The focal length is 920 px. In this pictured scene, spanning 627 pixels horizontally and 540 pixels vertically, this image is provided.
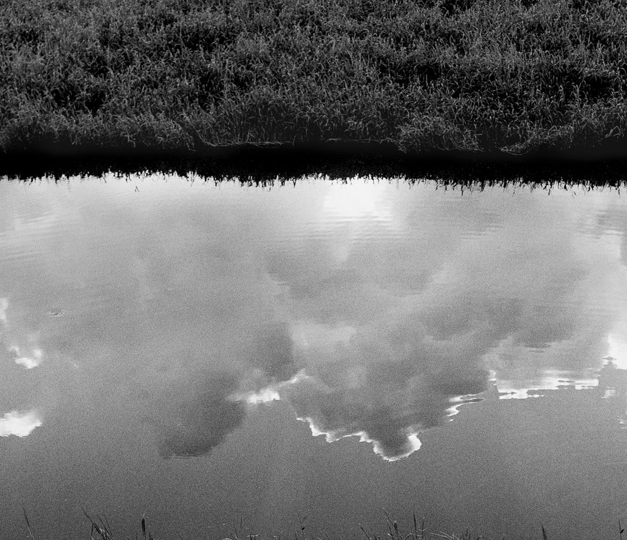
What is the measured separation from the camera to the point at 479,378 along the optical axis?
249 inches

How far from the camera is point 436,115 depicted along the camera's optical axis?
41.2ft

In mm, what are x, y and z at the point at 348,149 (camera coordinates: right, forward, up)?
(447, 12082, 1550)

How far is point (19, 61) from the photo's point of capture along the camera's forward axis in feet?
46.2

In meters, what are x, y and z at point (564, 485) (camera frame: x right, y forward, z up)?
(1.40, 5.16, -1.20)

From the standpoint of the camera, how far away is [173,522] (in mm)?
4843

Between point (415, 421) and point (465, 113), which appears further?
point (465, 113)

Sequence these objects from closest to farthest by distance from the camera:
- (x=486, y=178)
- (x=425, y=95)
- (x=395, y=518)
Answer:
1. (x=395, y=518)
2. (x=486, y=178)
3. (x=425, y=95)

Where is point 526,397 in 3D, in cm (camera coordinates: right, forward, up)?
(138, 606, -83)

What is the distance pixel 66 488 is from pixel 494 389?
9.39ft

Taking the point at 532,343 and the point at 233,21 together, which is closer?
the point at 532,343

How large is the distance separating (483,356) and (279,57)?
350 inches

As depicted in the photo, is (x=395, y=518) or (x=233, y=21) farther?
(x=233, y=21)

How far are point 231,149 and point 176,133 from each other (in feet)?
2.49

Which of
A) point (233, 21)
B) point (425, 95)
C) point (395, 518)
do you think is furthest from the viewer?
point (233, 21)

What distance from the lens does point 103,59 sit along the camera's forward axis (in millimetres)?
14551

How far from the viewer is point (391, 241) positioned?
29.2 feet

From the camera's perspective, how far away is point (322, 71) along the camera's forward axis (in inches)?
549

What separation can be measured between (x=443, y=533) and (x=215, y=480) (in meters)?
1.37

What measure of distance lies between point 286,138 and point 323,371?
6400mm

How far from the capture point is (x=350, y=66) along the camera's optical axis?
1394cm

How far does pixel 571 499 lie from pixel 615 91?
30.9 feet

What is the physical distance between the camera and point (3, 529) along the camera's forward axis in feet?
15.6
